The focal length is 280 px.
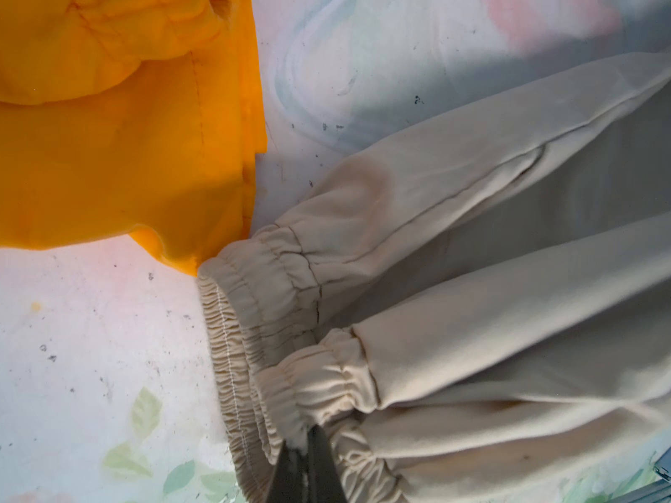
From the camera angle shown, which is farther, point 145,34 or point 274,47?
point 274,47

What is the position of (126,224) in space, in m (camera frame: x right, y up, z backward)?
(-0.081, 0.010, -0.101)

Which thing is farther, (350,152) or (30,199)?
(350,152)

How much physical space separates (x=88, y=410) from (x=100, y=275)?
0.242ft

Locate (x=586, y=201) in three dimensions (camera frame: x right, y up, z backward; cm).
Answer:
(16.1, 2.9, -20.8)

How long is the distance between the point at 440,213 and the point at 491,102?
7.8cm

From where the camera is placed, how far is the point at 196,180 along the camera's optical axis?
112 mm

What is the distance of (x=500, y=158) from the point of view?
0.16m

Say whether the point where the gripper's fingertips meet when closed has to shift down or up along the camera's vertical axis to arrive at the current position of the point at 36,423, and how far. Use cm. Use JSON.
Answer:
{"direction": "down", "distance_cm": 2.6}

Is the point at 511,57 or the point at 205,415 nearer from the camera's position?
the point at 205,415

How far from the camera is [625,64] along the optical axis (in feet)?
0.69

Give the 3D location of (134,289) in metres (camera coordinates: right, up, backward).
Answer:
(-0.103, -0.018, -0.132)

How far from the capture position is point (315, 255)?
0.12 meters

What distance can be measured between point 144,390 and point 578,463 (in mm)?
233

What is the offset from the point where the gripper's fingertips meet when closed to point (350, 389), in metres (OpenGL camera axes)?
(0.017, 0.011, -0.009)

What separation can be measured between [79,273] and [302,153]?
12.4 cm

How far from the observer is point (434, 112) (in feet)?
0.62

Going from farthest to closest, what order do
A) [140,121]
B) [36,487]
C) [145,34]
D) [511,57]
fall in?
[511,57] > [36,487] > [140,121] > [145,34]

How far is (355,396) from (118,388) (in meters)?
0.14

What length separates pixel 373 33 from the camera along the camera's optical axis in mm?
160

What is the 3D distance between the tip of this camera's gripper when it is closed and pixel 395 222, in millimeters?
91

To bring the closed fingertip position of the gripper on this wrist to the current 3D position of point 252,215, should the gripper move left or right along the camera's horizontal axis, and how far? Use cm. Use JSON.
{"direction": "left", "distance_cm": 3.2}

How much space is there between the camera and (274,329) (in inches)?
4.55

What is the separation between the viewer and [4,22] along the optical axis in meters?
0.08

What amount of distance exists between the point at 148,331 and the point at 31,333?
0.05 metres

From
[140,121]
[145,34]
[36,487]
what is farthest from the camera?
[36,487]

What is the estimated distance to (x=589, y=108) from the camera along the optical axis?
187mm
